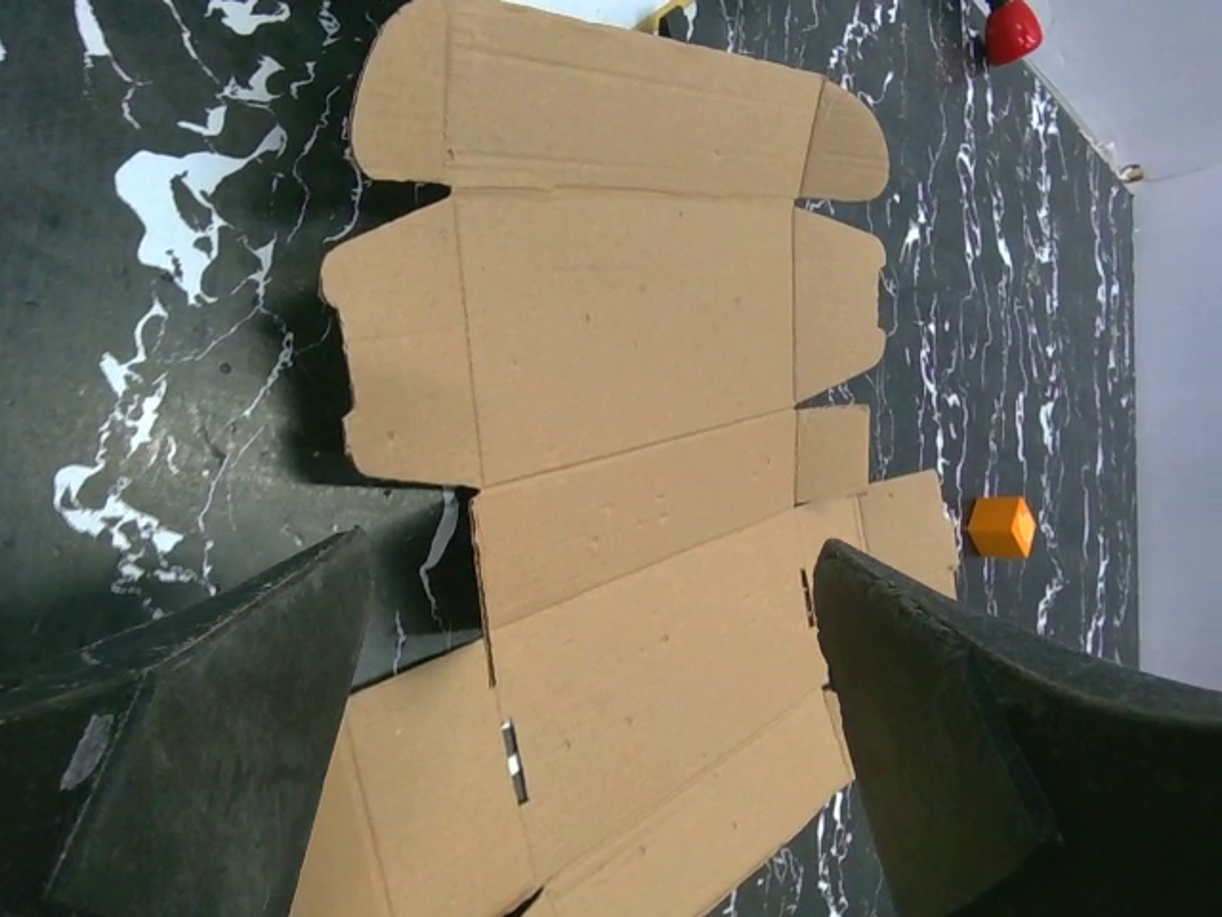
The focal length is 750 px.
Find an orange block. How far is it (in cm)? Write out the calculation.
Pixel: (1003, 524)
Endpoints: (969, 528), (1035, 528)
Size in the image = 1035 - 969 = 66 px
True size ≈ 4.2 cm
Depth = focal length × true size / size in the image = 750 × 4.2 / 66 = 47.7 cm
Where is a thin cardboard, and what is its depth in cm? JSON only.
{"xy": [587, 339], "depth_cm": 25.4}
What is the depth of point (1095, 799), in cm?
6.4
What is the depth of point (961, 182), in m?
0.506
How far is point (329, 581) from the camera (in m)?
0.127
